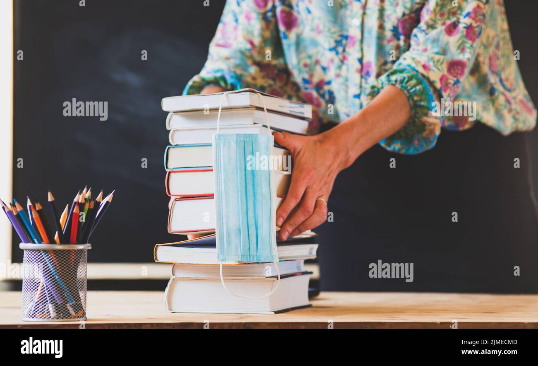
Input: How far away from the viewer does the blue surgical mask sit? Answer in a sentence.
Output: The blue surgical mask has a depth from the camera of 3.8ft.
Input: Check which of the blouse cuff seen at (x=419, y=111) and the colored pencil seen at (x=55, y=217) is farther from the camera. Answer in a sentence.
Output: Depth comparison of the blouse cuff seen at (x=419, y=111) and the colored pencil seen at (x=55, y=217): the farther is the blouse cuff.
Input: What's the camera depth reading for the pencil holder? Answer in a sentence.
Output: The pencil holder is at a depth of 3.7ft.
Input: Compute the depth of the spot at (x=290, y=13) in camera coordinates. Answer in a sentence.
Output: The spot at (x=290, y=13) sits 5.6ft from the camera.
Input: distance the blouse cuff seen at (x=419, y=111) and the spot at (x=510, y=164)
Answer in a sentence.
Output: In the real scene, the blouse cuff seen at (x=419, y=111) and the spot at (x=510, y=164) are separated by 1.4ft, point to point.
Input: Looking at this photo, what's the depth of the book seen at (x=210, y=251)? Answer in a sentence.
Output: The estimated depth of the book seen at (x=210, y=251) from the camera is 3.9ft.
